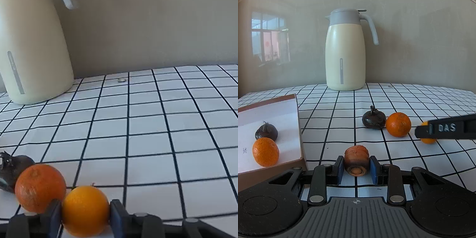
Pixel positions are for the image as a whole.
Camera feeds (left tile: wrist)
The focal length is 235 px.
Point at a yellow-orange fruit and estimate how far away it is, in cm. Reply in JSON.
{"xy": [85, 211], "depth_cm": 12.8}
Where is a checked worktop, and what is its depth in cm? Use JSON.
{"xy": [217, 156], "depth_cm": 20.2}
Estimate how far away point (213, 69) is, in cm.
38.3
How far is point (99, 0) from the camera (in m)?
0.389
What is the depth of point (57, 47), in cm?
37.5
